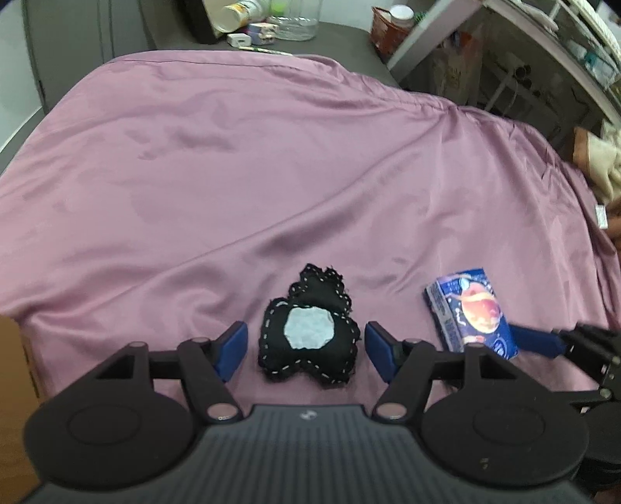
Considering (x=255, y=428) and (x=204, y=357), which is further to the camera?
(x=204, y=357)

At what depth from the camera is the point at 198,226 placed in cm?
18.5

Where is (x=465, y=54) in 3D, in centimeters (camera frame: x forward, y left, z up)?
(52.8, -41.2, 53.5)

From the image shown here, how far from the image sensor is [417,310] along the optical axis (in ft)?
0.60

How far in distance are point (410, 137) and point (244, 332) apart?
0.26m

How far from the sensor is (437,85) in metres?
0.62

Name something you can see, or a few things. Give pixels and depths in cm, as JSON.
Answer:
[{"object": "mauve satin sheet", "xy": [271, 174], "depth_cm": 21.8}, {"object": "black fabric pouch", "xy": [310, 337], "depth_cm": 15.0}]

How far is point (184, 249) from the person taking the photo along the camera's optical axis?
17.4 cm

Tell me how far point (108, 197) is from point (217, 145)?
100 mm

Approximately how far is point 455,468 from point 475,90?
0.89m

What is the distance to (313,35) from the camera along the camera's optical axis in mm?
519

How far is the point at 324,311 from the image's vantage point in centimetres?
15.6

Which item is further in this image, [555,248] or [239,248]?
[555,248]

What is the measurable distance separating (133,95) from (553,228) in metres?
0.55

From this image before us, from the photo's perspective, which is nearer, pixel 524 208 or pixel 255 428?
pixel 255 428

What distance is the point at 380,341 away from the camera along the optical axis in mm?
123

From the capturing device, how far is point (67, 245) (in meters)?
0.15

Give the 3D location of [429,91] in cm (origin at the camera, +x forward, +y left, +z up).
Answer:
(66.7, -34.6, 47.5)
